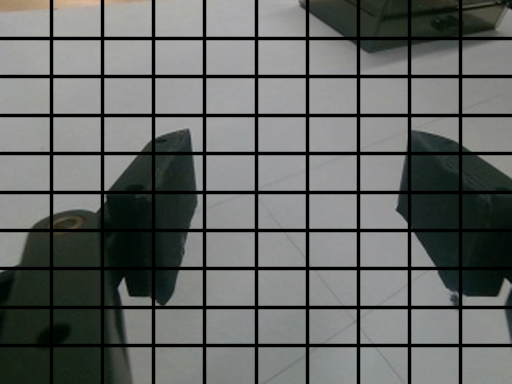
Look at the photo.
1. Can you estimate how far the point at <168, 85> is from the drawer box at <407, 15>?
0.249 metres.
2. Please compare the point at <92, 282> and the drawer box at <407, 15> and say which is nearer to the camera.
The point at <92, 282>.
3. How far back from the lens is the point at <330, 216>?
0.206 metres.
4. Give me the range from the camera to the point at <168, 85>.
0.286 metres.
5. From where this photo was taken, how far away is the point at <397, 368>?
0.151 metres.
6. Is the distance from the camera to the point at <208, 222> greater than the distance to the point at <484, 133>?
No.
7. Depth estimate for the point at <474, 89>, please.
0.329 metres.
